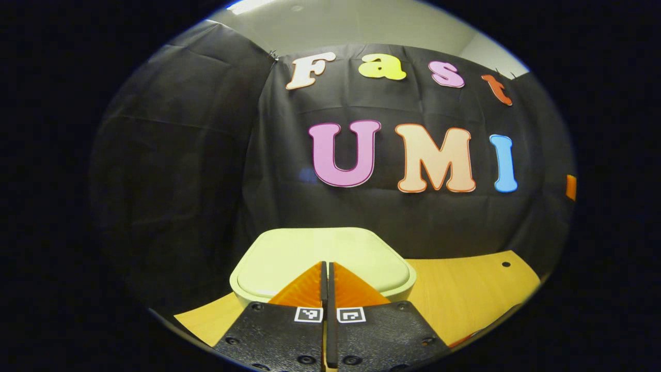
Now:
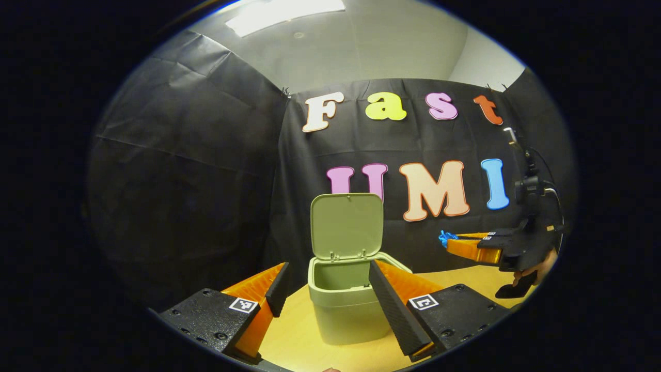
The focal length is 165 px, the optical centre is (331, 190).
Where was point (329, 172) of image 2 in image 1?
[312, 130]
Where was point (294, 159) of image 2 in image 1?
[274, 118]
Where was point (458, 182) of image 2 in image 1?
[464, 153]
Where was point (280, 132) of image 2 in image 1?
[261, 91]
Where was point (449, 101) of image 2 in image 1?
[455, 71]
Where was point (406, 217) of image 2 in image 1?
[401, 186]
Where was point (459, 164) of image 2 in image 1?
[466, 133]
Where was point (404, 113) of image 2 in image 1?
[403, 74]
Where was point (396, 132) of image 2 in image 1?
[393, 90]
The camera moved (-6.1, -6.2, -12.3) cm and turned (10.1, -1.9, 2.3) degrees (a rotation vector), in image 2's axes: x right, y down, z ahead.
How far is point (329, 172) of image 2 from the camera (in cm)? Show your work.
In image 1: (312, 130)
Lens distortion: too large to triangulate
Estimated depth ≈ 83.4 cm
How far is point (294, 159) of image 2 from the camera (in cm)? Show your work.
In image 1: (274, 118)
Lens distortion: too large to triangulate
Estimated depth ≈ 91.6 cm
